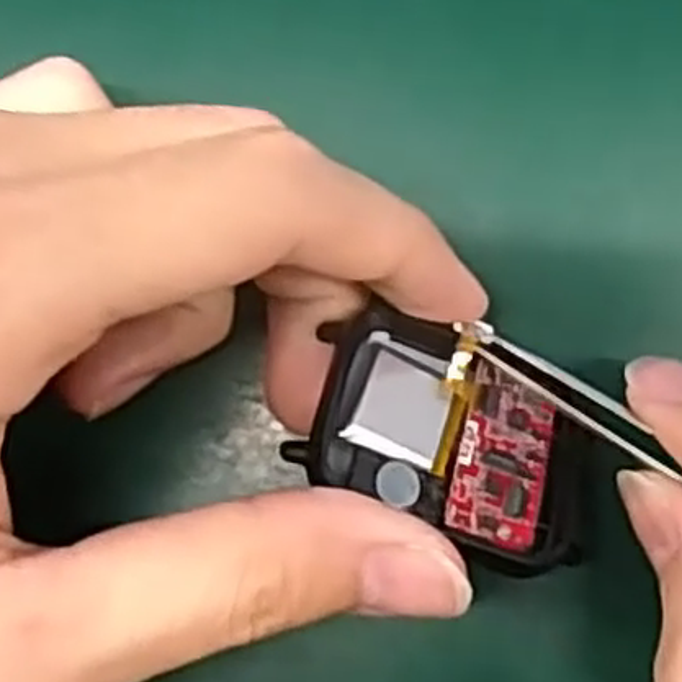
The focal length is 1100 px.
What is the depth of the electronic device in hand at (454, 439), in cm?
17.9
